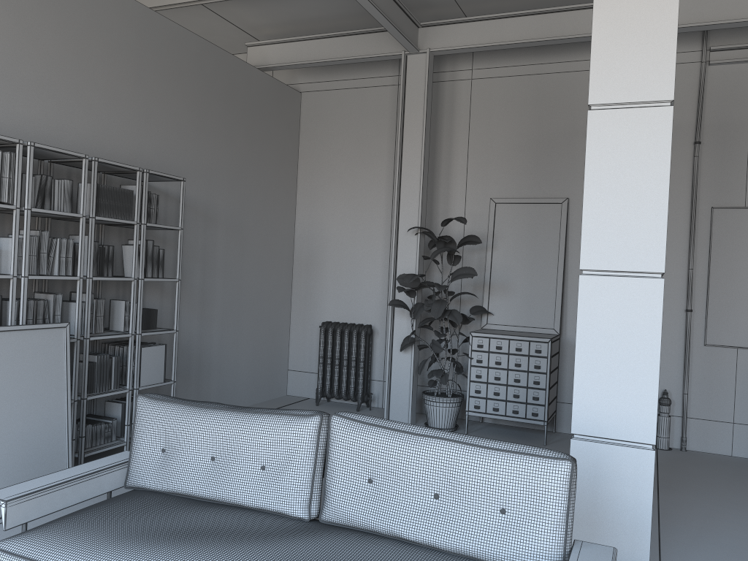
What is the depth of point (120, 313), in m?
5.076
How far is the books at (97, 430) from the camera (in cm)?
491.6
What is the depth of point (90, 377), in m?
4.699
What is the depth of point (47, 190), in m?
4.325
